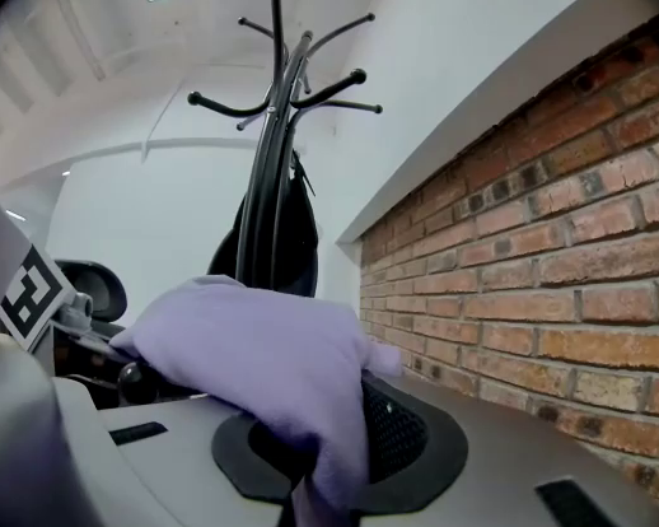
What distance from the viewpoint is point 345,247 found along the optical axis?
106.2 cm

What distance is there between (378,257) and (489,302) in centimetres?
54.5

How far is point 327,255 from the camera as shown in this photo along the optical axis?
1048 mm

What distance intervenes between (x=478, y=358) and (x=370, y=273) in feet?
2.052

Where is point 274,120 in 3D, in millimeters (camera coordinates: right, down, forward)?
(-77, -196, 228)

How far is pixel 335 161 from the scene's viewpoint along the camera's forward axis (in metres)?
1.218

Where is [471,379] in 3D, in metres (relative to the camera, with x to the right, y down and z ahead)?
(0.300, 0.244, 0.305)

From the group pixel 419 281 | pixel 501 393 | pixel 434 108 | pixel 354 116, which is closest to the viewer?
pixel 501 393

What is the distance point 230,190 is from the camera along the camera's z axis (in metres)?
1.113

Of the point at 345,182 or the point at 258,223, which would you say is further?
the point at 345,182

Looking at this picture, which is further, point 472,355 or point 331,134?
point 331,134

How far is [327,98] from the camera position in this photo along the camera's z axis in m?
0.211

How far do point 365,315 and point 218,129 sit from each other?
1568 millimetres

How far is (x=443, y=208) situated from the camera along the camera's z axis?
460mm

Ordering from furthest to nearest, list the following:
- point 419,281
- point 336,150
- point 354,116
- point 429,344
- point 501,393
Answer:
point 336,150 → point 354,116 → point 419,281 → point 429,344 → point 501,393

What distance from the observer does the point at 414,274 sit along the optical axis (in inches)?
22.51

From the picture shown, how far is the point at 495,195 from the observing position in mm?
304

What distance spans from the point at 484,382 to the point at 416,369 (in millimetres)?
230

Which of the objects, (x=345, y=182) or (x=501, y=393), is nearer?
(x=501, y=393)

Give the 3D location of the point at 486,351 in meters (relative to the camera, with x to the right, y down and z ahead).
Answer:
(0.310, 0.171, 0.288)

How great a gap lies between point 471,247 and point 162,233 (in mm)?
1472

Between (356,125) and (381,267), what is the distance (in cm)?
67.7

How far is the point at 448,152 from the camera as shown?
356mm
